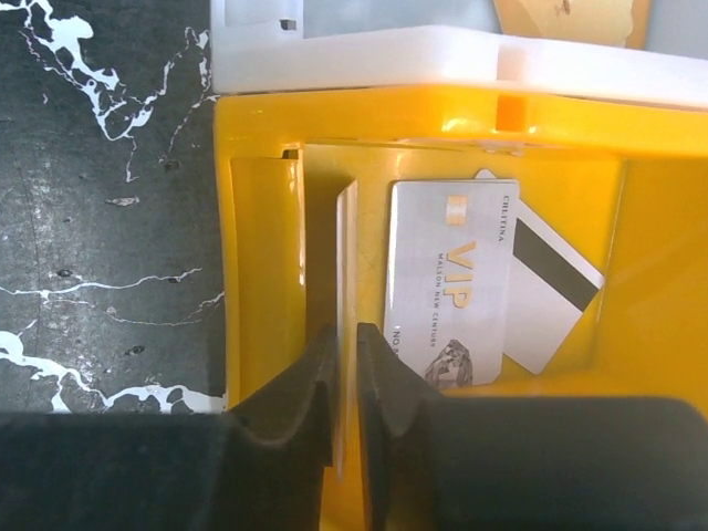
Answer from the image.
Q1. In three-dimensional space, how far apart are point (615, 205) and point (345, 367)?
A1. roughly 14.9 cm

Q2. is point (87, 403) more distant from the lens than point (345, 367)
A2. yes

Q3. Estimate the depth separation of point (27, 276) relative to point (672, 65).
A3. roughly 4.2 cm

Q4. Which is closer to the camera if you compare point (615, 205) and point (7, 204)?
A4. point (7, 204)

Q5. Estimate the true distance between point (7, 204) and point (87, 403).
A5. roughly 7.0 cm

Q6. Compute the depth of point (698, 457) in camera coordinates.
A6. roughly 3.1 cm

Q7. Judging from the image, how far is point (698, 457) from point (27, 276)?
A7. roughly 17.2 cm

